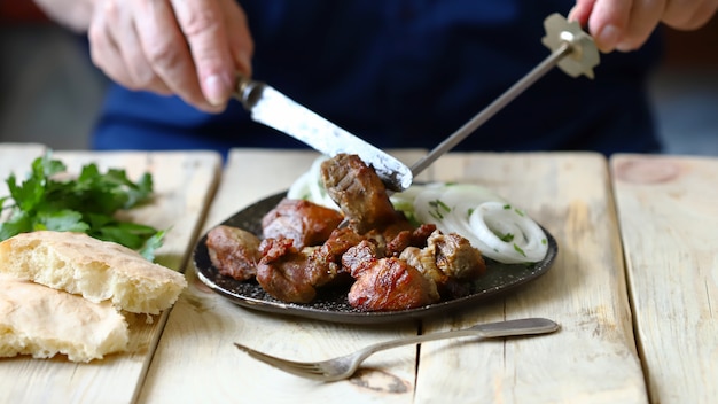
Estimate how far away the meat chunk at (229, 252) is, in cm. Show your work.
Endpoints: (236, 227), (236, 280)
Real span ≈ 3.4 cm
Apparent span = 280 - 227 = 53 px
Focal length ≈ 1470 px
Depth = focal length × real span / apparent span = 1470 × 3.4 / 53 = 94.3 cm
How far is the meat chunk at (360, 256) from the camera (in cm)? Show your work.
Endpoints: (345, 269), (375, 245)
Real span ≈ 2.5 cm
Apparent span = √((375 - 345)² + (269 - 245)²) = 38 px
Depth = focal length × real span / apparent span = 1470 × 2.5 / 38 = 96.7 cm
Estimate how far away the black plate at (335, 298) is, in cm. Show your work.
Endpoints: (204, 234), (537, 278)
Real span ≈ 21.2 cm
Apparent span = √((537 - 204)² + (278 - 234)²) = 336 px
Depth = focal length × real span / apparent span = 1470 × 21.2 / 336 = 92.8 cm
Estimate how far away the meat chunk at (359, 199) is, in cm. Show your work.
Endpoints: (334, 155), (382, 229)
Real span ≈ 5.7 cm
Apparent span = √((382 - 334)² + (229 - 155)²) = 88 px
Depth = focal length × real span / apparent span = 1470 × 5.7 / 88 = 95.2 cm
